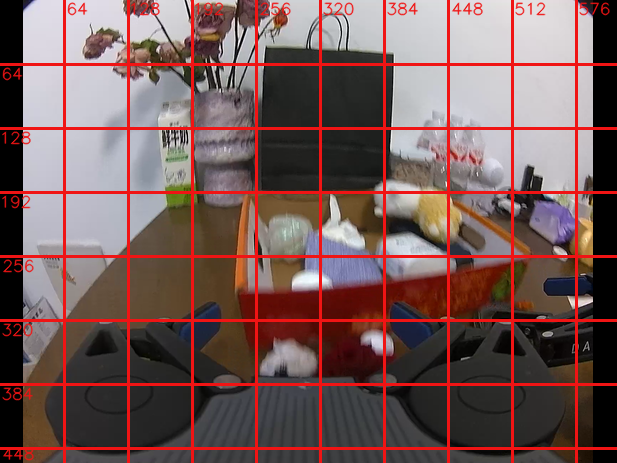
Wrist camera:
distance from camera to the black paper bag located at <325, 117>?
474 millimeters
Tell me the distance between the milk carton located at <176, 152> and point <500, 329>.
585 millimeters
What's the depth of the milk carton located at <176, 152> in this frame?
497 millimeters
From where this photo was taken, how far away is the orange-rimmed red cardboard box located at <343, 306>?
202 millimeters
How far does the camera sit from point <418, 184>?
541 millimeters
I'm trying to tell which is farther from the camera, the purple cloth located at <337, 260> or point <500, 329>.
The purple cloth located at <337, 260>
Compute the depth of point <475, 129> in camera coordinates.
555 millimeters
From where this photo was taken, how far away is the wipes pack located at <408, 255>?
284 millimeters
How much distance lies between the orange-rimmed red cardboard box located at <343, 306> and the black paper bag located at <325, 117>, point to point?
395 millimeters
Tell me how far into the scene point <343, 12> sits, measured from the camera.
450 millimeters
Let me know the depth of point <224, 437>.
40 millimeters
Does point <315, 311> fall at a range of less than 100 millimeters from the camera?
No
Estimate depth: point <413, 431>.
41 millimeters
